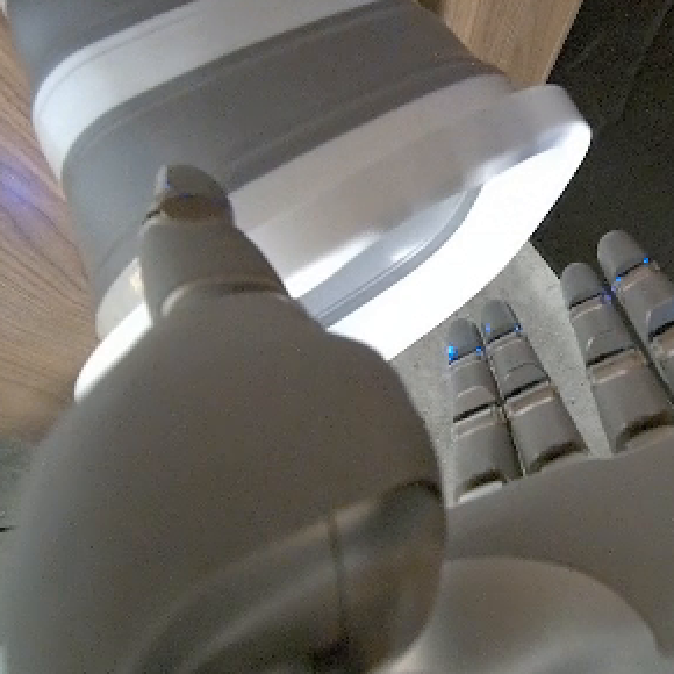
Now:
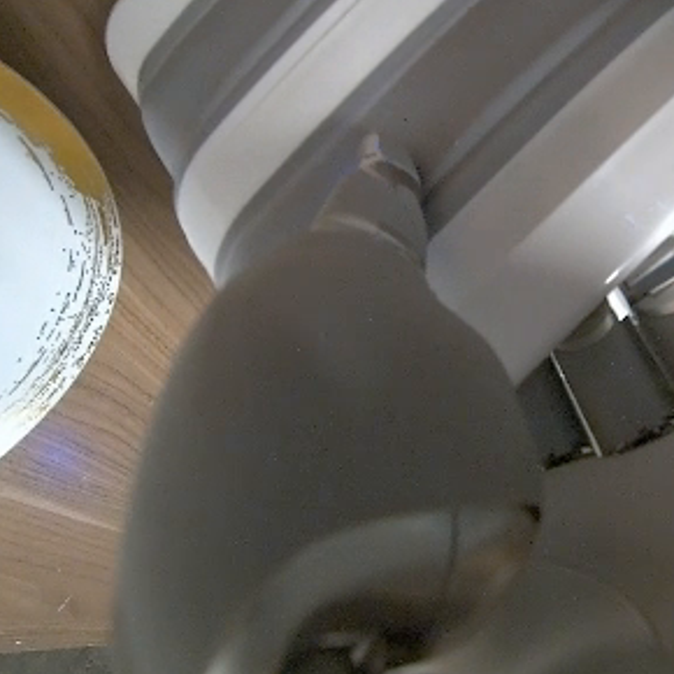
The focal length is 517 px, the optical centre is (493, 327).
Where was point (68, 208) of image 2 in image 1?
out of view
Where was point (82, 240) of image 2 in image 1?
out of view
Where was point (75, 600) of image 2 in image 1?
out of view
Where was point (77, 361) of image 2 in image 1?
out of view
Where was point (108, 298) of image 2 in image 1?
out of view
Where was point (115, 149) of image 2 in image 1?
out of view
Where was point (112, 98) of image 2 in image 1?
out of view
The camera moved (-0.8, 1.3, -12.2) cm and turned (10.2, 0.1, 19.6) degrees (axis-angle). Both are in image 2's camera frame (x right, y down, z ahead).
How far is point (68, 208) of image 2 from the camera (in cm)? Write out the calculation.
Same point in image 1: out of view, so can't triangulate
Depth by eye ≈ 26.9 cm
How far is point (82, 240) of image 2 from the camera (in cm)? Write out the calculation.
Same point in image 1: out of view, so can't triangulate
Depth by eye ≈ 28.2 cm
